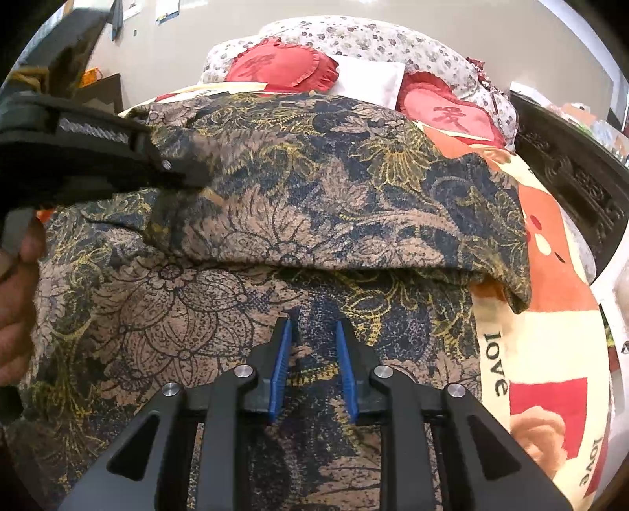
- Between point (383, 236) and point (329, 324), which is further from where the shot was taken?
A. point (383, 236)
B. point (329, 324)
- A
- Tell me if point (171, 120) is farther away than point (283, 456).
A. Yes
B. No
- A
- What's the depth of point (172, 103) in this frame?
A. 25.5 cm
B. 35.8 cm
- A
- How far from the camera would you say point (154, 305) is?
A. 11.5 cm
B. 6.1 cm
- A
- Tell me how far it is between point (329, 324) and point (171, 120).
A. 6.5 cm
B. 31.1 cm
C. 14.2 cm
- B
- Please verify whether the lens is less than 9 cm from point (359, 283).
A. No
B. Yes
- A
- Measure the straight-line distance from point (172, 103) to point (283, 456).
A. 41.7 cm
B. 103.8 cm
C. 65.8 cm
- A
